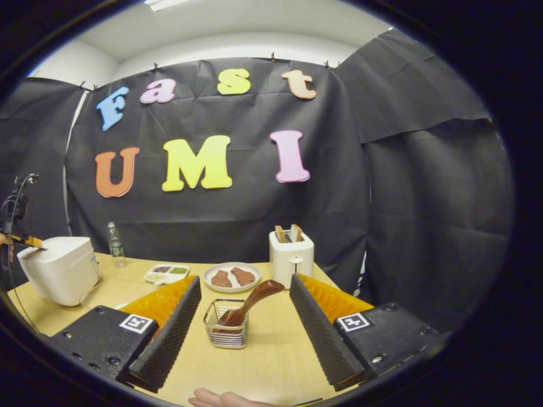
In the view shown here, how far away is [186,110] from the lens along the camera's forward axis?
0.795 metres

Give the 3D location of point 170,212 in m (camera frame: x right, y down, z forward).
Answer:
(-0.485, 0.047, 0.776)

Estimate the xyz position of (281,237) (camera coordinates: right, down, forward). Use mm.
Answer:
(35, 123, 568)

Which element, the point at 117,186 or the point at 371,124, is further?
the point at 371,124

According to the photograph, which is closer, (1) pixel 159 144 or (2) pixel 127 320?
(2) pixel 127 320

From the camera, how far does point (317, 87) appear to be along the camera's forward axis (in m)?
0.894

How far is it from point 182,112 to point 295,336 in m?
1.155

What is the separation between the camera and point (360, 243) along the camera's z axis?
3.034ft

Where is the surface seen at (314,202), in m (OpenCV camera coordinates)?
(0.217, -0.008, 0.887)

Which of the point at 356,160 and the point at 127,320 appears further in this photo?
the point at 356,160

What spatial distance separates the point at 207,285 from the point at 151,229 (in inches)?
18.84

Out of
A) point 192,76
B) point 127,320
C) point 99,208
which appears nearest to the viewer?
point 127,320

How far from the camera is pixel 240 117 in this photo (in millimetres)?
854

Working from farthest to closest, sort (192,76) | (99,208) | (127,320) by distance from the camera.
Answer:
(192,76) > (99,208) > (127,320)

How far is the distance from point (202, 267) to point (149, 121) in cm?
93.4

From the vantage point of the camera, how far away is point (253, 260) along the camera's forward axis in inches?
33.21

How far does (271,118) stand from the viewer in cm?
86.5

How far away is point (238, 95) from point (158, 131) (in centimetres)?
50.7

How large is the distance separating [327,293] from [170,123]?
1046 millimetres

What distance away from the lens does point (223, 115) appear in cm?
83.8

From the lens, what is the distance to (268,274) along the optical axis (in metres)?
0.613

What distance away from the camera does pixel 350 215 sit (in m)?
0.905

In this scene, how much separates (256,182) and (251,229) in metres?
0.248
